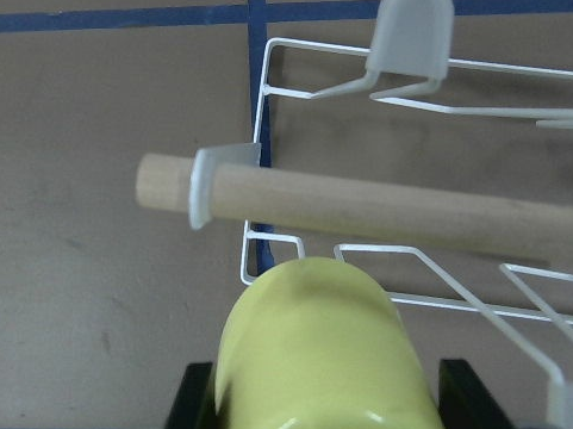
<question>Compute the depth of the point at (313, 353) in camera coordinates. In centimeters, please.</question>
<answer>14.0 cm.</answer>
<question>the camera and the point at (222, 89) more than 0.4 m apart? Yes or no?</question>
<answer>No.</answer>
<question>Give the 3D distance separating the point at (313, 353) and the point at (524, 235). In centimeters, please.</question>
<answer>5.8 cm.</answer>
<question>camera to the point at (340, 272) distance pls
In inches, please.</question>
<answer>7.3 in.</answer>
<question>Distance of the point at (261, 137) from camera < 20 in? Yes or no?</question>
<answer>Yes.</answer>
